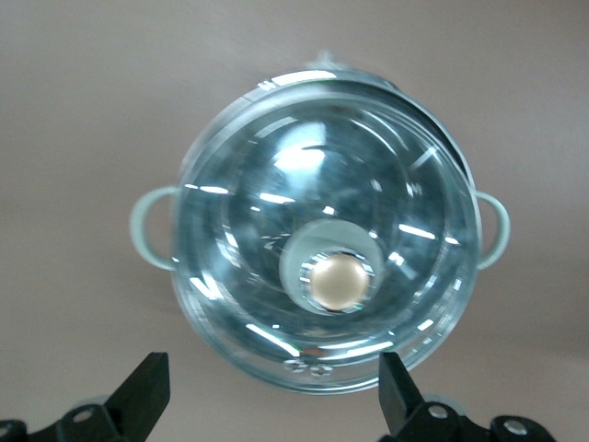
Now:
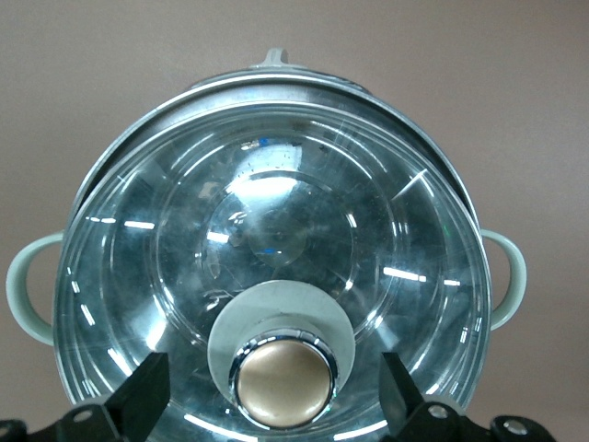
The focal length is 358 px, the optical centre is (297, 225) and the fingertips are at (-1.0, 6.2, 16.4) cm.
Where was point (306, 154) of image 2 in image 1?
[342, 132]
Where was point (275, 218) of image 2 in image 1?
[317, 182]
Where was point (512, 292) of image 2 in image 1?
[497, 239]
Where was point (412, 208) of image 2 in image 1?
[425, 177]
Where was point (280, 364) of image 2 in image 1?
[337, 269]
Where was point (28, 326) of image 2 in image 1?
[150, 257]
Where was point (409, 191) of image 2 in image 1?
[423, 163]
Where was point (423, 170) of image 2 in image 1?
[434, 146]
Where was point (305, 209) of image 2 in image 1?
[340, 175]
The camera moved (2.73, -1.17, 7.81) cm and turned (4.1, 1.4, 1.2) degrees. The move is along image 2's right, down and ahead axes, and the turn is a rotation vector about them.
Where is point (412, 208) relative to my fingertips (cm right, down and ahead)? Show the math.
Match in image 1: (425, 177)
Lens distortion: small
Without the rotation = (425, 177) rotated by (-4.1, -1.4, -1.2) degrees = (414, 201)
Parallax in y = 201 - 208 = -7 px, too small to triangulate
Estimated depth ≈ 19.8 cm
Right of the camera = (x - centre x) · depth / focal length = (412 - 297) · 19.8 / 358 = 6.4 cm
Down from the camera = (y - centre y) · depth / focal length = (208 - 225) · 19.8 / 358 = -0.9 cm
Offset = (right, down, depth) - fingertips = (6.4, -0.9, 19.8) - (-1.0, 6.2, 16.4) = (7.4, -7.1, 3.4) cm
Would closing now pinch that exact spot? no
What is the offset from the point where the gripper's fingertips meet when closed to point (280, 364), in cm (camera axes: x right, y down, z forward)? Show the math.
Match in image 1: (337, 269)
Lens distortion: small
Without the rotation = (337, 269) rotated by (-4.1, -1.4, -1.2) degrees = (330, 294)
Parallax in y = 294 - 364 = -70 px
Pixels from centre = 294 - 225 = 69 px
Depth = (focal length · move down - pixels from centre · move ahead) / parallax = (358 · (-1.17) - 69 · 7.81) / (-70) = (-418.86 - 538.89) / (-70) = -957.75 / (-70) = 13.7 cm
Right of the camera = (x - centre x) · depth / focal length = (280 - 297) · 13.7 / 358 = -0.7 cm
Down from the camera = (y - centre y) · depth / focal length = (364 - 225) · 13.7 / 358 = 5.3 cm
Offset = (right, down, depth) - fingertips = (-0.7, 5.3, 13.7) - (-1.0, 6.2, 16.4) = (0.3, -0.9, -2.7) cm
Would closing now pinch that exact spot? maybe
